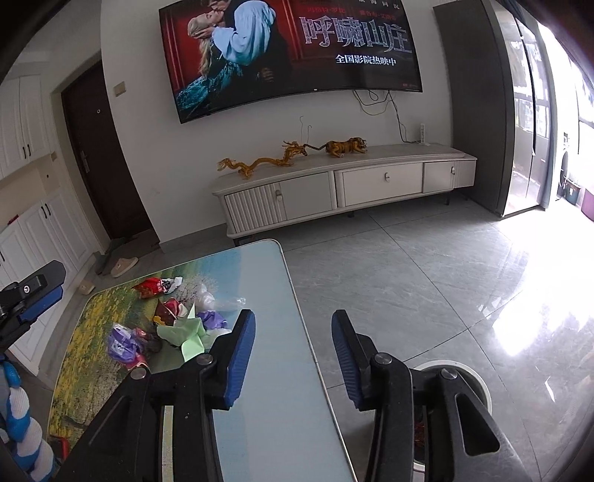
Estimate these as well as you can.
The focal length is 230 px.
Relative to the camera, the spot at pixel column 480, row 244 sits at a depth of 3 feet.
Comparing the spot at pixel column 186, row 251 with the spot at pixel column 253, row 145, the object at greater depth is the spot at pixel column 186, row 251.
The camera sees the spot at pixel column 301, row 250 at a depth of 4 feet.
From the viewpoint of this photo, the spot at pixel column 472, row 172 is 4 feet away.
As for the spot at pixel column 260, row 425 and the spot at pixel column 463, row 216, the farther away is the spot at pixel column 463, row 216.
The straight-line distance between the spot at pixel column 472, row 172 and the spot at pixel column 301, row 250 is 5 feet.
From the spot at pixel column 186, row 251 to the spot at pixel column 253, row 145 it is 3 feet.
